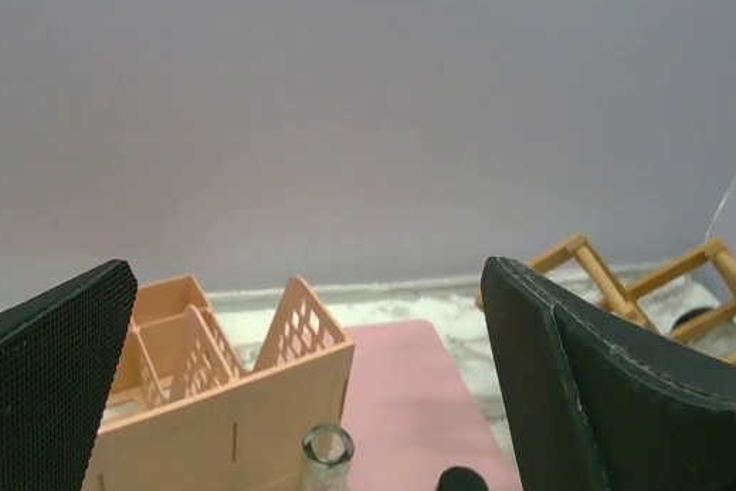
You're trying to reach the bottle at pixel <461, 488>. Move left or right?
Right
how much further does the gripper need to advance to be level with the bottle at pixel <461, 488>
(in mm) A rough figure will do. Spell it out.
Ten millimetres
